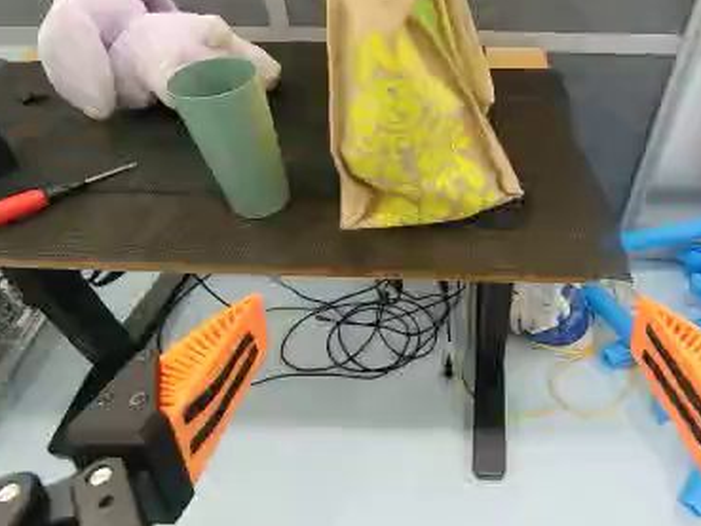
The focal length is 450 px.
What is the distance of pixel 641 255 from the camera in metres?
1.15

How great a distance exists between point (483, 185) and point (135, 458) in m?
0.44

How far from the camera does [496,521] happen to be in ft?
2.83

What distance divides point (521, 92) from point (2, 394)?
1.34 metres

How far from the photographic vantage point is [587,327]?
1.03 metres

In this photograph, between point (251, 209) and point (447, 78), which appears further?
point (251, 209)

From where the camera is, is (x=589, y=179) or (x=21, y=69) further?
(x=21, y=69)

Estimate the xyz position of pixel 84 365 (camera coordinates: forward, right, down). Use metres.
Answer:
(1.277, -0.620, 0.238)

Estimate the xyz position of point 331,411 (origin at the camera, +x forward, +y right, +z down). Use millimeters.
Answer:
(1076, -34, 324)

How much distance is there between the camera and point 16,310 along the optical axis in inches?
49.76

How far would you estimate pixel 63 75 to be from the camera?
68.6 cm

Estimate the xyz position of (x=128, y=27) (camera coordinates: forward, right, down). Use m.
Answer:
(0.699, -0.313, -0.340)

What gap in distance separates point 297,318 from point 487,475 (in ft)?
1.99

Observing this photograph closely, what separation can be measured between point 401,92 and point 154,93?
50.0 cm

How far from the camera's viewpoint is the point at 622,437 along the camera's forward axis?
90.5 cm

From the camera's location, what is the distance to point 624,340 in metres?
0.95

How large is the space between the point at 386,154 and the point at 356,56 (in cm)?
10.1

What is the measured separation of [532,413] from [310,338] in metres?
0.56

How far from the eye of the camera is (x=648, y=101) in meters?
0.88

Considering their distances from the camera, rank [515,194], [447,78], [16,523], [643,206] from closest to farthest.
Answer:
[16,523] < [447,78] < [515,194] < [643,206]

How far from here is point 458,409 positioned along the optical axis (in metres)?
1.02

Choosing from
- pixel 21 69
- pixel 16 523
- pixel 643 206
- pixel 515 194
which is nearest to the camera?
pixel 16 523

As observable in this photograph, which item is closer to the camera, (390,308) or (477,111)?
(477,111)
